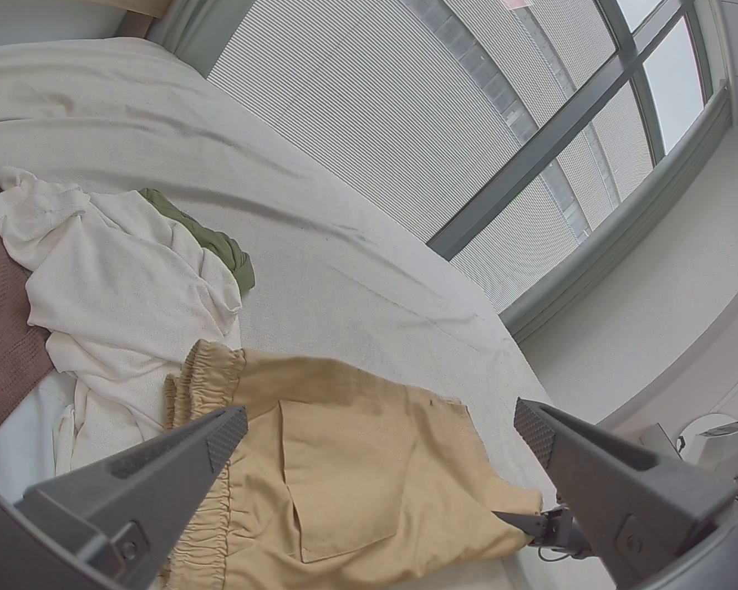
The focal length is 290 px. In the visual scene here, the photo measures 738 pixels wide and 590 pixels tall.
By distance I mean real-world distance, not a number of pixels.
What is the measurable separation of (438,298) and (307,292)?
1.718ft

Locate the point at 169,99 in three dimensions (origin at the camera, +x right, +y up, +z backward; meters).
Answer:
(-0.434, 0.406, -0.452)

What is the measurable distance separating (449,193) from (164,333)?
1385mm

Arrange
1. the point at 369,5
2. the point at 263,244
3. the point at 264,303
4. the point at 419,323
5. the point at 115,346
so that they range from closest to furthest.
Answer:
the point at 115,346 < the point at 264,303 < the point at 263,244 < the point at 419,323 < the point at 369,5

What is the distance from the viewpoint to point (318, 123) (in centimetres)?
99.3

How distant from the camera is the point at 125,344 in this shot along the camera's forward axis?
15.3 cm

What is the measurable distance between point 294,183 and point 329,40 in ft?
2.178

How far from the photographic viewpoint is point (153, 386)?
0.158 m

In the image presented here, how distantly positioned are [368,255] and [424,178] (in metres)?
0.769

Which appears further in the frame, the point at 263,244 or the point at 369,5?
the point at 369,5

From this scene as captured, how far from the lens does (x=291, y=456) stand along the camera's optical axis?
0.191 metres

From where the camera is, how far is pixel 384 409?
0.318 m

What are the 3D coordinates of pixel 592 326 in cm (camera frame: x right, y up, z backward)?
(152.9, -24.8, -166.2)

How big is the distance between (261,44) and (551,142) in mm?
1352

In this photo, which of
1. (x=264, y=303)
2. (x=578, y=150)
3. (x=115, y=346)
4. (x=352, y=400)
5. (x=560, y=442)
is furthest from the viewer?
(x=578, y=150)

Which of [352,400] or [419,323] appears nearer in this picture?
[352,400]

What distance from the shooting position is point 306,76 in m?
0.867

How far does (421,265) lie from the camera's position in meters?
0.989

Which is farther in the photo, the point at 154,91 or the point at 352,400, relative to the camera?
the point at 154,91

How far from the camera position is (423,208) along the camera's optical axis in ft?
4.448

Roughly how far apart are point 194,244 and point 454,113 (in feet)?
4.008

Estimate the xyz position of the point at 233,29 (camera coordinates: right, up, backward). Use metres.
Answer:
(-0.464, 0.867, -0.656)

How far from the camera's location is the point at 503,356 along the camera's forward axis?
3.114 ft
